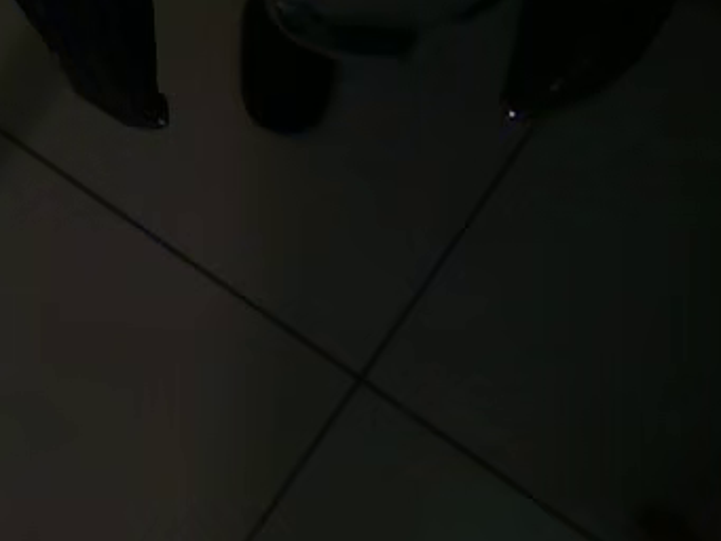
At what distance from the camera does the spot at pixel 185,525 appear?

68.8 centimetres

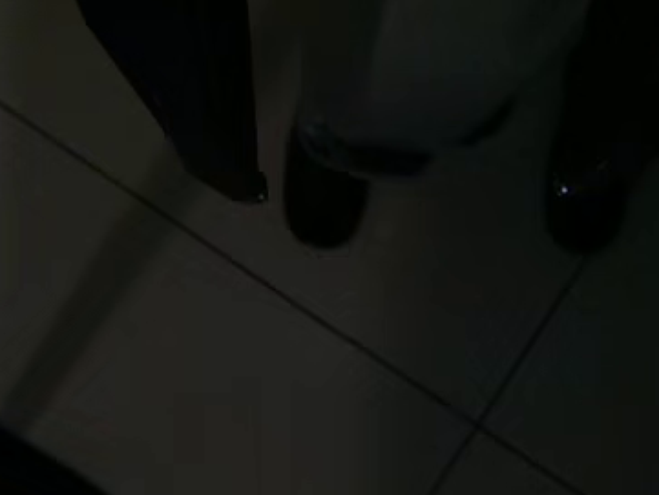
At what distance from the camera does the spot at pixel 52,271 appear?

66.2 centimetres

